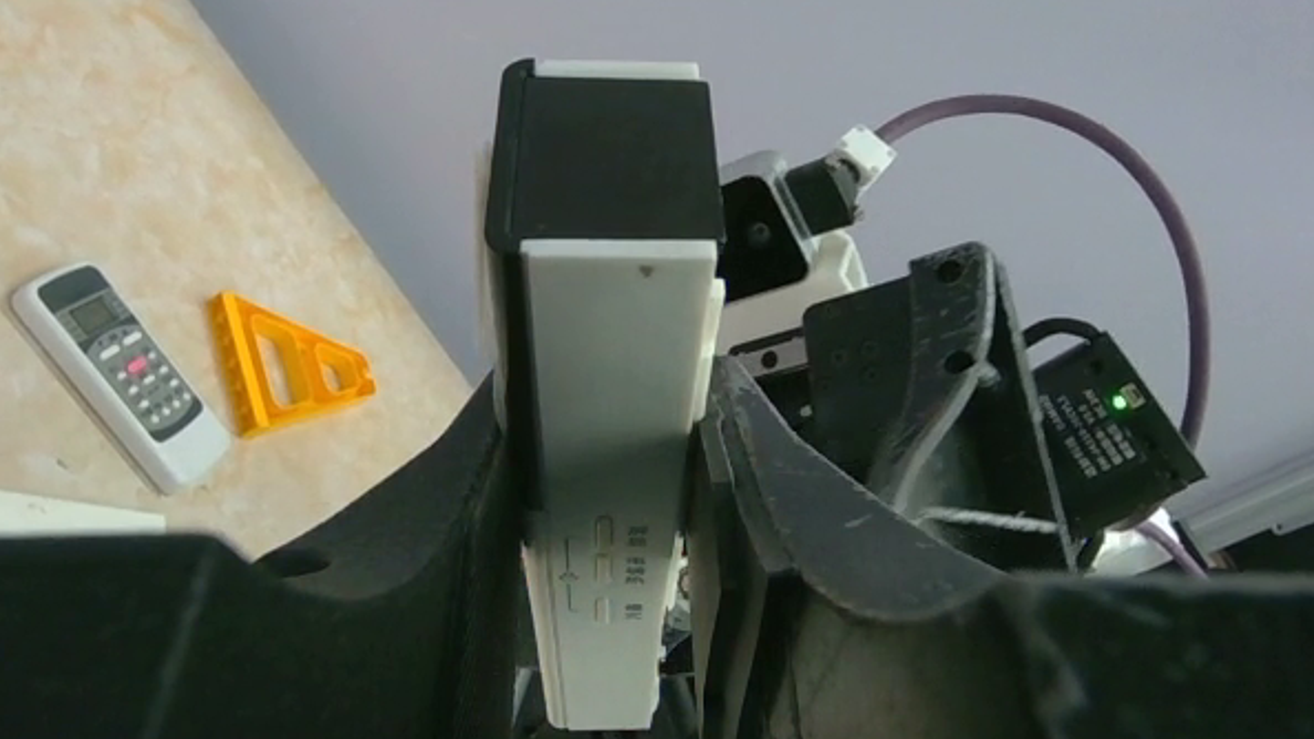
The maximum extent of the remote is roughly 13 cm.
Measured across, the remote comes to 5 cm.
The range from the camera to the orange triangle is 66 cm.
